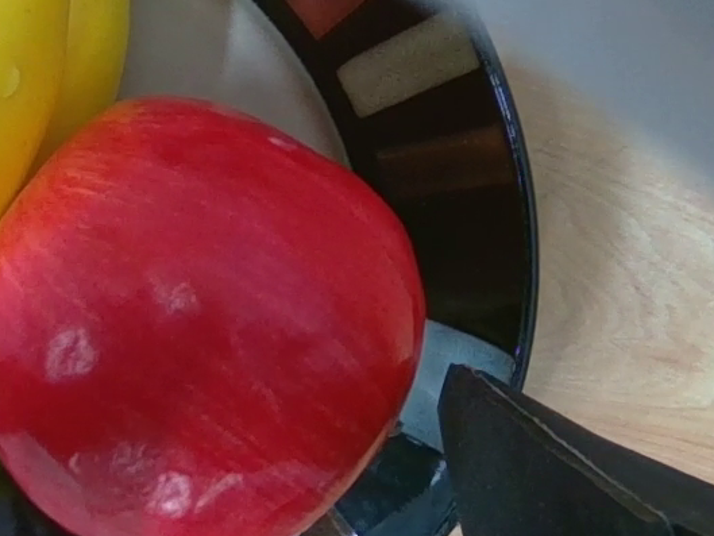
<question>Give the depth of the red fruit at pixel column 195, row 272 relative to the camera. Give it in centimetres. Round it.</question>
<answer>~12 centimetres</answer>
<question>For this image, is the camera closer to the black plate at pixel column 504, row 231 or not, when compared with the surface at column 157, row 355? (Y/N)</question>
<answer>N</answer>
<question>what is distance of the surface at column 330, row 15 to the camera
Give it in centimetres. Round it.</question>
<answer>~16 centimetres</answer>
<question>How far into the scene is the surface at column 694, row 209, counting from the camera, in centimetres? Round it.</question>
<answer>~19 centimetres</answer>
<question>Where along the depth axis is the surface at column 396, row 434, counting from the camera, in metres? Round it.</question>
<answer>~0.19 metres</answer>
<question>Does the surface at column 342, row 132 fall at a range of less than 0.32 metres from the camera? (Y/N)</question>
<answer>Y</answer>
